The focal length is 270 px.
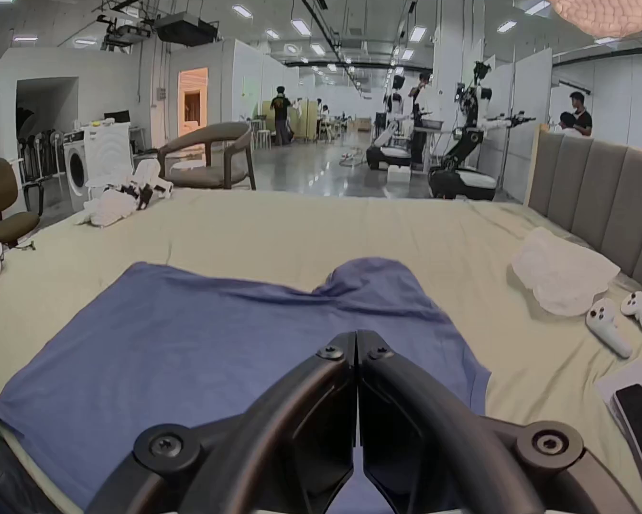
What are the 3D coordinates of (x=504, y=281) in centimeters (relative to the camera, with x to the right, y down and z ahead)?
(39.3, 6.6, 50.2)

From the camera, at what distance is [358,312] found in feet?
1.479

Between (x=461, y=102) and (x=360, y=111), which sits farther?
(x=360, y=111)

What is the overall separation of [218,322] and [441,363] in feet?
1.139

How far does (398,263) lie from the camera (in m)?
0.545

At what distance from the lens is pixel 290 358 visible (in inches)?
14.54

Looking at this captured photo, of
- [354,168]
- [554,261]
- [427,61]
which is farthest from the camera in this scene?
[427,61]

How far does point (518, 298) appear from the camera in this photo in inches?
17.45

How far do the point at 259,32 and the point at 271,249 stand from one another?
8.400 m

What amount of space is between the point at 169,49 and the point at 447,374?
29.650ft

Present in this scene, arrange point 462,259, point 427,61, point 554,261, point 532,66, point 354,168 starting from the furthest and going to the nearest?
point 427,61, point 354,168, point 532,66, point 462,259, point 554,261

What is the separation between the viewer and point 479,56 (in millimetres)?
2584

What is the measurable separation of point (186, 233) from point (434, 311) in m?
0.671

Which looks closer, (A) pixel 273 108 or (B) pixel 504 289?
(B) pixel 504 289

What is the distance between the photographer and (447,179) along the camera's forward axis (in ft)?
7.707

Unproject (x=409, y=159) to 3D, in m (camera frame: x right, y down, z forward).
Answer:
(1.305, -1.429, 3.688)

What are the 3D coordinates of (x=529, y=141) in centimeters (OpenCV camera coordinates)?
(219.7, -117.4, 209.9)

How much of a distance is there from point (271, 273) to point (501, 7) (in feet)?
26.213

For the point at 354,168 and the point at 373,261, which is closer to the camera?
the point at 373,261

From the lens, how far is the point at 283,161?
4831mm

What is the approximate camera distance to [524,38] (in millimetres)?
4227

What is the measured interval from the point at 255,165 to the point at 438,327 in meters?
4.702

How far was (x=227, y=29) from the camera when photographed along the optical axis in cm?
548.3
